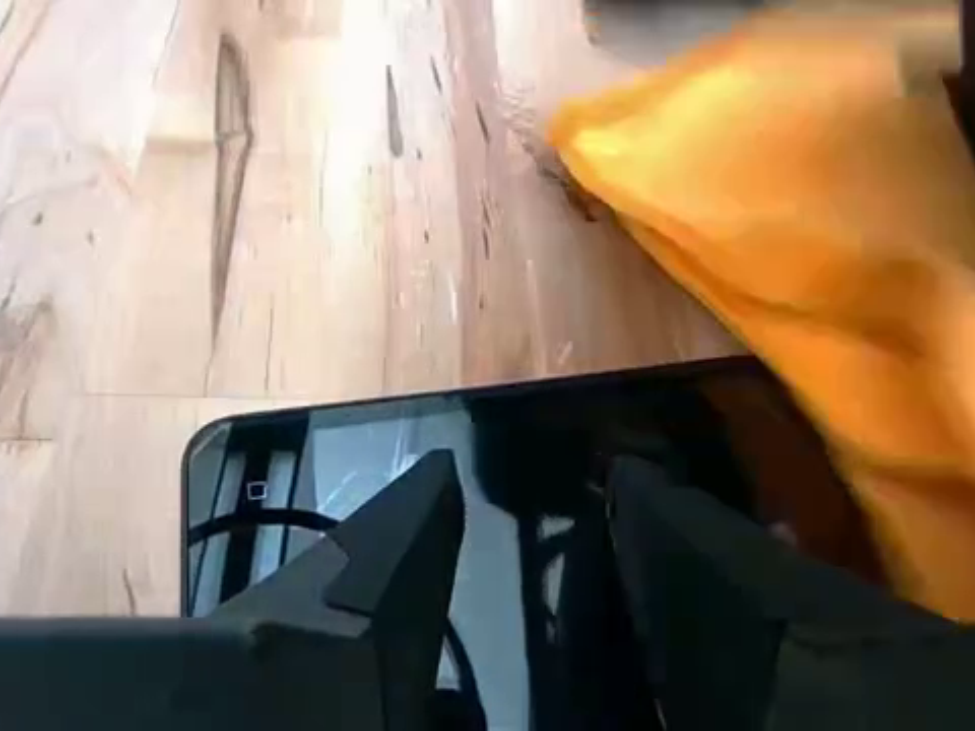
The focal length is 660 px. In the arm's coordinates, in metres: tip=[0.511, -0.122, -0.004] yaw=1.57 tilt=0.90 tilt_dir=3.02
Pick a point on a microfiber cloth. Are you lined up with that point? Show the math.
Microfiber cloth: pixel (965, 468)
Going straight down, the gripper lands at: (527, 504)
Offset right in the picture ≈ 0.064 m
Offset up in the picture ≈ -0.001 m
Picture right, in the arm's axes = (cos(yaw), sin(yaw)) = (cos(1.57), sin(1.57)) = (0.001, 1.000)
Picture up, in the arm's axes = (-sin(yaw), cos(yaw)) = (-1.000, 0.001)
Move = offset right × picture right + offset up × picture up = 0.064 × (0.001, 1.000) + (-0.001) × (-1.000, 0.001) = (0.001, 0.064) m
New position = tip + move = (0.511, -0.122) + (0.001, 0.064) = (0.512, -0.058) m
Distance to move = √(0.001² + 0.064²) = 0.064 m
Lined up (within 0.02 m)? 0.064 ≥ 0.02, so no
